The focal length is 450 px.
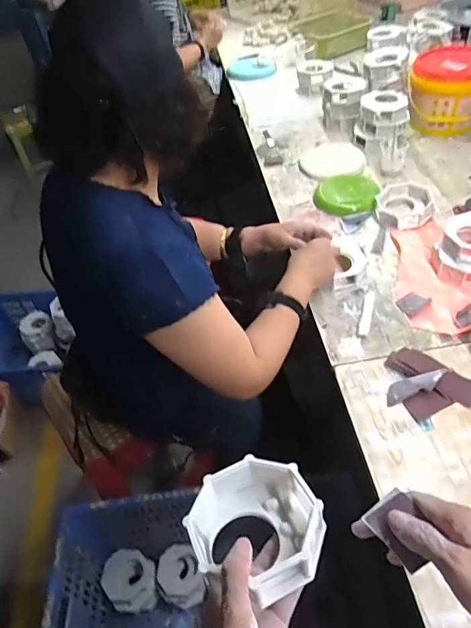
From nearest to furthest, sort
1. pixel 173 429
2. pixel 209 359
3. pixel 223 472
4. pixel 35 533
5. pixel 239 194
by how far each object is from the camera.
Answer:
1. pixel 223 472
2. pixel 209 359
3. pixel 173 429
4. pixel 35 533
5. pixel 239 194

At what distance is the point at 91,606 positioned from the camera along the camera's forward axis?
105.1cm

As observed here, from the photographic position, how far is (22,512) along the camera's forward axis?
1.456 metres

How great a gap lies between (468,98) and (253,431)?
97.2 centimetres

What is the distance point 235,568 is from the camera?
0.352 m

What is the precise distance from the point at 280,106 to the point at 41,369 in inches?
46.55

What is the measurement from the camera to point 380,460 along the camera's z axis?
2.048 feet

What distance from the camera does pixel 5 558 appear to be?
4.499 feet

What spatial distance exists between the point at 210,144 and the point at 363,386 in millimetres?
1948

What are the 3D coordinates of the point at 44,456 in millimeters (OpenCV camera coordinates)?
(-641, 479, 1519)

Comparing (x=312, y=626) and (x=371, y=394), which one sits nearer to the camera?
(x=371, y=394)

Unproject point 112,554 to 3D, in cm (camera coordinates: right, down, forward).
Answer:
(-31.5, 61.6, 115.8)

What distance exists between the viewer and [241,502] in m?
0.444

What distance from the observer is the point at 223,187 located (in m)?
2.482

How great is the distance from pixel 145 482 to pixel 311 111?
3.715 feet

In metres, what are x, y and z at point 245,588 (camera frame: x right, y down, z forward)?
(0.008, 0.210, 0.346)

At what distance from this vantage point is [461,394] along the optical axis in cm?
67.8

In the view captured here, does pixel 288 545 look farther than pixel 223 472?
No

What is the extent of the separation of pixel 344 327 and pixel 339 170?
1.734ft

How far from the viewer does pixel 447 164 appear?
3.558 ft

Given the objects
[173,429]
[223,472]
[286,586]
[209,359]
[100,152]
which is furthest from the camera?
[173,429]

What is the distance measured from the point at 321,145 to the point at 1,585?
1531mm

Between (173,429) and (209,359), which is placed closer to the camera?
(209,359)
